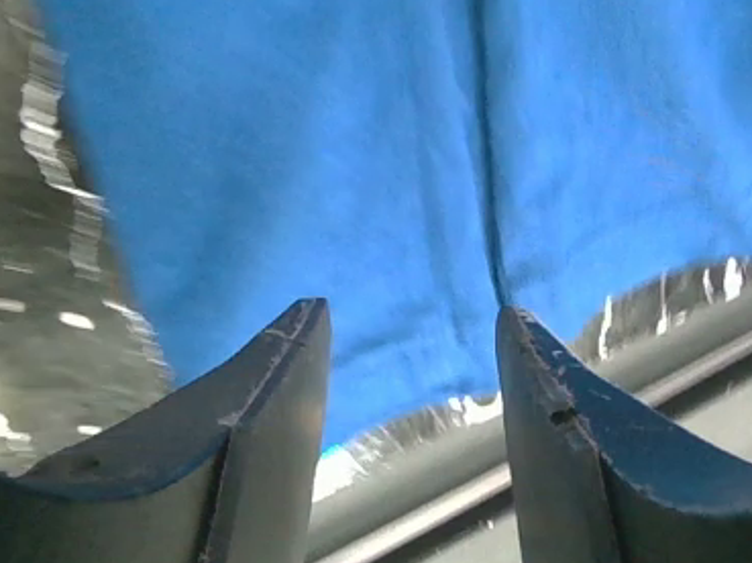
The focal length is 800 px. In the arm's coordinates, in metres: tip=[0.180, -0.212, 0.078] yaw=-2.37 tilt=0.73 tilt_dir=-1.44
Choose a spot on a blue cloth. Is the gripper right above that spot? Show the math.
Blue cloth: pixel (416, 5)
Where the gripper would land: (300, 233)
Offset right in the image: about 0.030 m
Offset up in the image: about 0.056 m
Image right, in the arm's axes = (cos(yaw), sin(yaw)) = (cos(-2.37), sin(-2.37)) = (-0.717, -0.697)
Image up, in the arm's axes = (-sin(yaw), cos(yaw)) = (0.697, -0.717)
Move = offset right * image right + offset up * image up = 0.030 * (-0.717, -0.697) + 0.056 * (0.697, -0.717) = (0.018, -0.061) m
New position = tip + move = (0.180, -0.212) + (0.018, -0.061) = (0.198, -0.273) m
Distance to move = sqrt(0.018^2 + (-0.061)^2) = 0.064 m
Lined up (within 0.02 m)? 0.064 >= 0.02, so no
